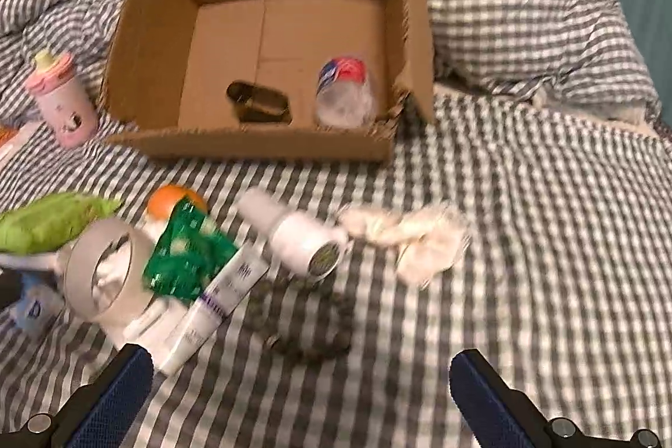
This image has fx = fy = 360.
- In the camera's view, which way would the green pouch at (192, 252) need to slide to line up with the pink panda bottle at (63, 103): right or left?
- Left.
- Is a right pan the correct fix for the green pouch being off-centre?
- No.
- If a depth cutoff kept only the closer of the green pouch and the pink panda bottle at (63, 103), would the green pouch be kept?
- Yes.
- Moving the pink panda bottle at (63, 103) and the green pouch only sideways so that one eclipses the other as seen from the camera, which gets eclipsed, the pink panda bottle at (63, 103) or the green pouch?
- The pink panda bottle.
